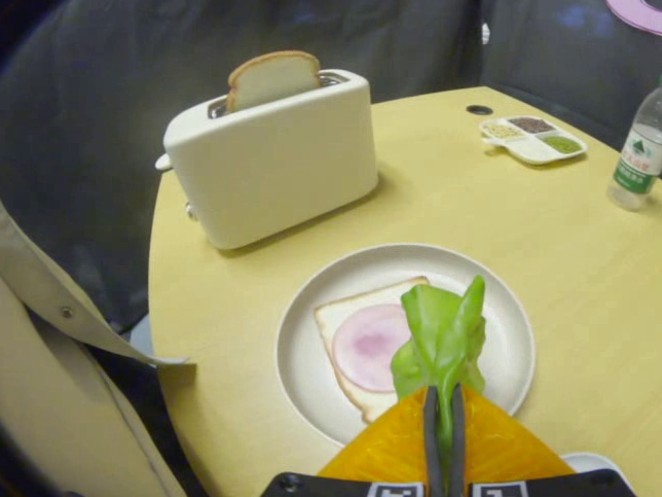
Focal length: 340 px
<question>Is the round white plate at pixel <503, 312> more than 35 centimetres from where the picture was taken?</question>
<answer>No</answer>
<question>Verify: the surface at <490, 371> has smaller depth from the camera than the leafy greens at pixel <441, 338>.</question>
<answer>No</answer>
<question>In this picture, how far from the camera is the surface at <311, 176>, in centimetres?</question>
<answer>Around 35 centimetres</answer>
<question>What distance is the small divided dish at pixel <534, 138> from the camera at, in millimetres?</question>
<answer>Around 447 millimetres</answer>
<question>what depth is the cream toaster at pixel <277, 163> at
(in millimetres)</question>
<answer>Around 325 millimetres</answer>
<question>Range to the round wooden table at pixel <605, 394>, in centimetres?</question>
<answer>Around 18 centimetres</answer>
